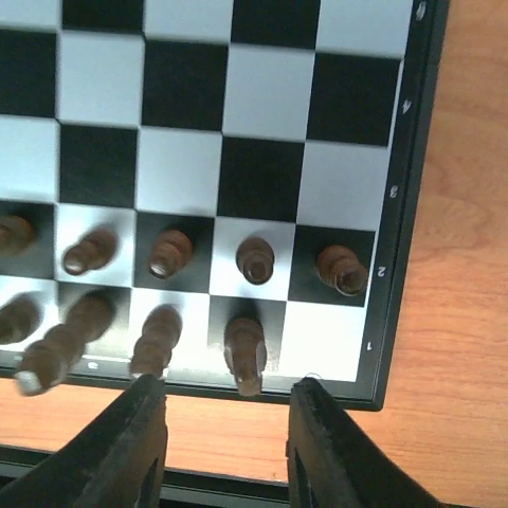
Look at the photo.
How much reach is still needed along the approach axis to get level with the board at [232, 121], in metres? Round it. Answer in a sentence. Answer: Moving straight along its axis, the tool tip reaches the level of the board at [232, 121] after 0.09 metres.
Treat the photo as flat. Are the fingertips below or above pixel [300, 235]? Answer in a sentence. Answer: The fingertips appear below pixel [300, 235] in the photo.
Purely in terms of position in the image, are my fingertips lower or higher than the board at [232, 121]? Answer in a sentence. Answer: In the image, the fingertips appear lower than the board at [232, 121].
